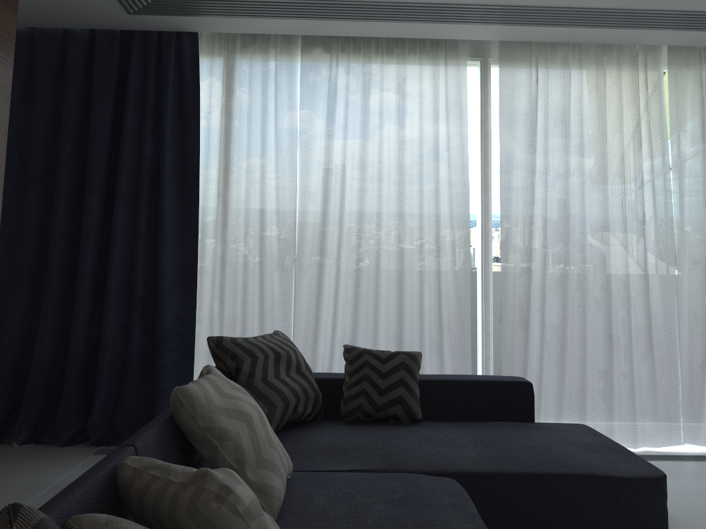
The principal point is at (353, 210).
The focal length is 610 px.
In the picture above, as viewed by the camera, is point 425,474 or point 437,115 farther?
point 437,115

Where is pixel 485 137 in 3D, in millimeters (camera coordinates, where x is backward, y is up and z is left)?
(-4030, 482, -874)

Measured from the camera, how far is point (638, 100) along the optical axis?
3916 mm

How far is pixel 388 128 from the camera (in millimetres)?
3992

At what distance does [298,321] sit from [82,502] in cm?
267

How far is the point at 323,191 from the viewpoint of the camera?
151 inches

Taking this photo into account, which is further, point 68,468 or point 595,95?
point 595,95

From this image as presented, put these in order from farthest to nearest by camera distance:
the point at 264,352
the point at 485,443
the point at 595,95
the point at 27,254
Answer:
1. the point at 595,95
2. the point at 27,254
3. the point at 264,352
4. the point at 485,443

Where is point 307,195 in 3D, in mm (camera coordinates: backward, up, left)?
(-3877, 95, 292)

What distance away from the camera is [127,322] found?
371 centimetres

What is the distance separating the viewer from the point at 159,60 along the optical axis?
3929mm

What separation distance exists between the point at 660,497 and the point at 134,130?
3.36m

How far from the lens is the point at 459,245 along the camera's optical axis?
3882mm

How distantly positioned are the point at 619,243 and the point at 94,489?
3.48 meters

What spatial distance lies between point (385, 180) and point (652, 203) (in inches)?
67.0

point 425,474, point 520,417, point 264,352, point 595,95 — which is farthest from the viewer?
point 595,95

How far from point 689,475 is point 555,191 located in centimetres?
174

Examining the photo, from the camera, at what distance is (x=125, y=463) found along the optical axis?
130cm

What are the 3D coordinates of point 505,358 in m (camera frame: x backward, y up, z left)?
(-3.76, -0.92, -0.94)

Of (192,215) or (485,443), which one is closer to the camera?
(485,443)

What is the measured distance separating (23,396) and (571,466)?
312 centimetres

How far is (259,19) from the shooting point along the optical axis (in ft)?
12.0

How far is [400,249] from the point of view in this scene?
150 inches
